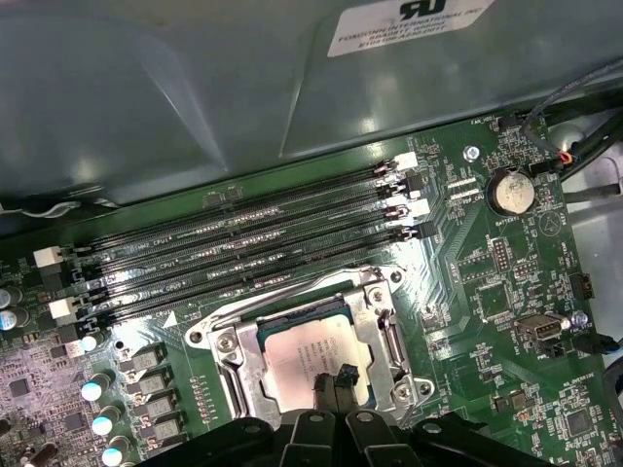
Prompt: is the cpu at pixel 310,359 behind the spot at 365,51 depth-wise
Response: Yes

Prompt: If you measured straight from the cpu at pixel 310,359 to the socket at pixel 226,342 with a ruler, what would you get? Reply in plain English.
Response: The actual distance between the cpu at pixel 310,359 and the socket at pixel 226,342 is close to 0.037 m.

Prompt: I'd like the distance from the camera to the spot at 478,263. Reply in plain English.
Response: The z-distance from the camera to the spot at 478,263 is 0.188 m.

Prompt: What distance is the spot at 317,180 from the camera at? Reply in plain English.
Response: Seen from the camera, the spot at 317,180 lies at a depth of 0.175 m.

Prompt: Work out how far the spot at 419,437 is from the camera's viewpoint. Reply in plain English.
Response: In camera coordinates, the spot at 419,437 has a depth of 0.096 m.

Prompt: How far is the socket at pixel 226,342 from me, looking through this camera? Reply in plain English.
Response: Measured from the camera, the socket at pixel 226,342 is 0.168 m away.

Prompt: I want to know how far the spot at 597,441 is from the camera. Reply in plain English.
Response: The spot at 597,441 has a depth from the camera of 0.198 m.

Prompt: So how far away from us is the spot at 279,197 in this picture? Reply in plain English.
Response: From the lens, the spot at 279,197 is about 0.172 m away.

